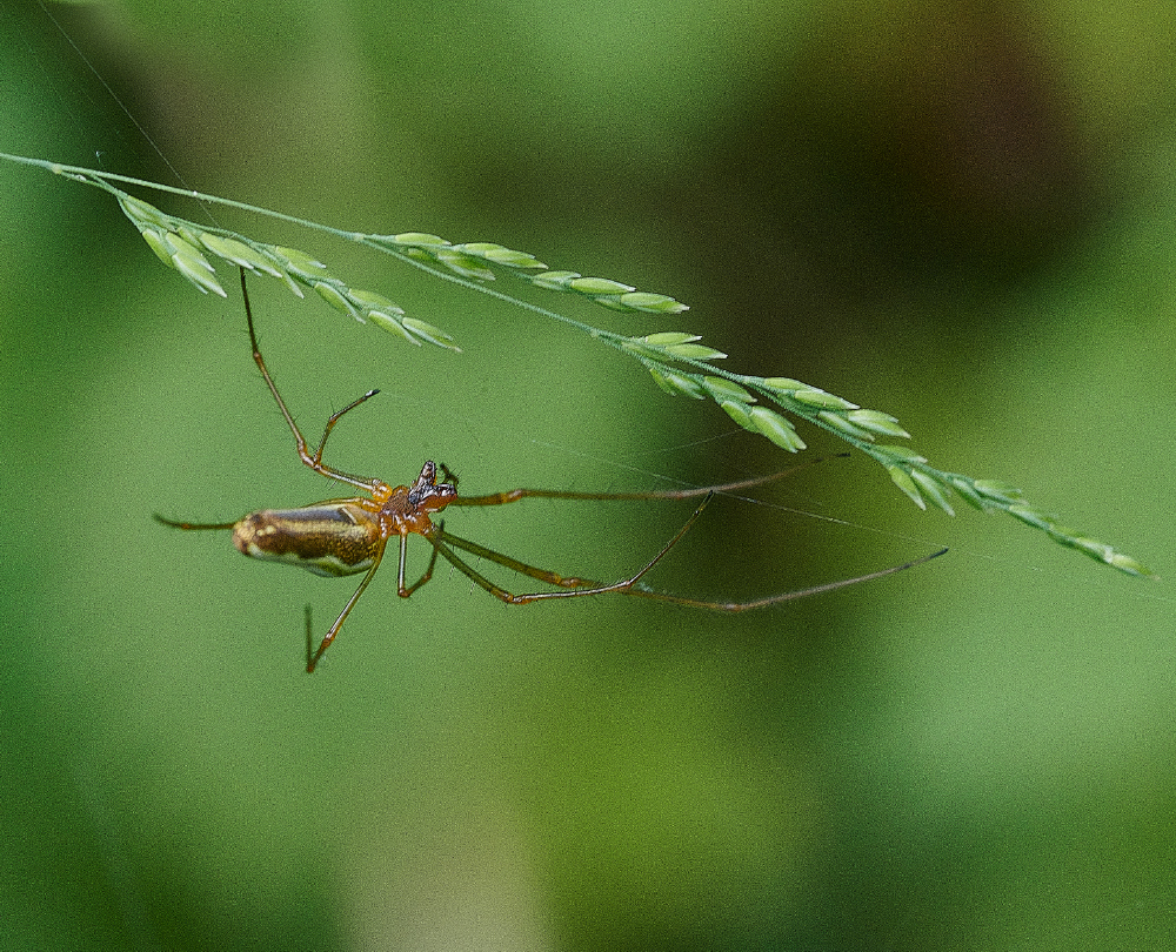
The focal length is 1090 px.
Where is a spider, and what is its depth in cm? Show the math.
Pixel: (414, 515)
Edge pixels: (155, 515), (943, 550)
Size in the image = √((943 - 155)² + (550 - 515)²) = 789 px
Physical size ≈ 3.2 cm
Depth = focal length · physical size / size in the image = 1090 · 3.2 / 789 = 4.4 cm
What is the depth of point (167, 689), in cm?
5.2
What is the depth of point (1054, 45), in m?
0.05
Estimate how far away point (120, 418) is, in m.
0.05
